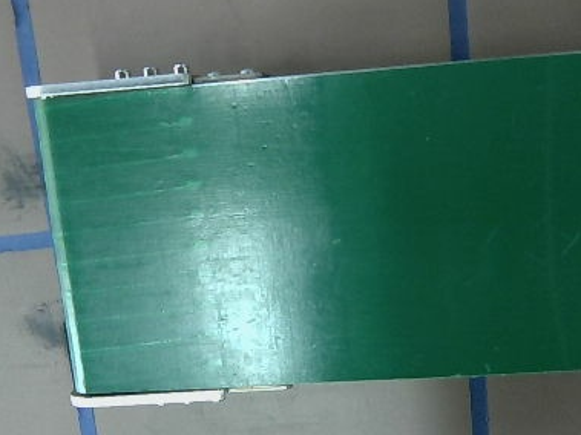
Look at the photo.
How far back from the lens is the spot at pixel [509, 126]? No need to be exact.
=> 33 cm
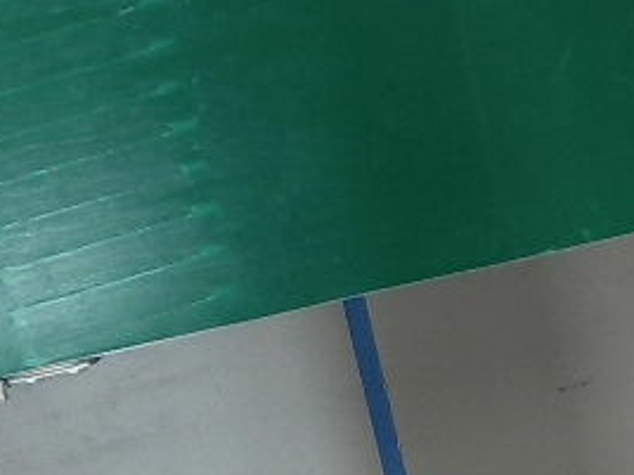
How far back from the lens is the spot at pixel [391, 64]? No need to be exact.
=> 40 cm
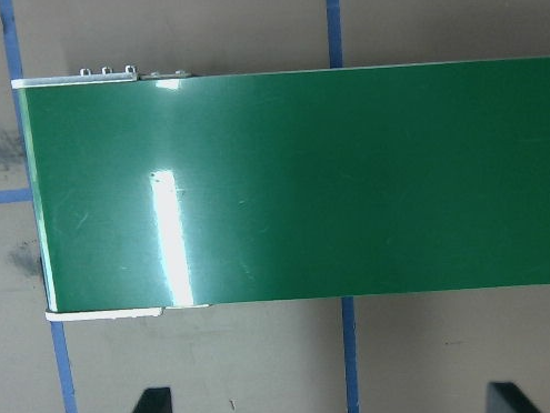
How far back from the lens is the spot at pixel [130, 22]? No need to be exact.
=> 39 cm
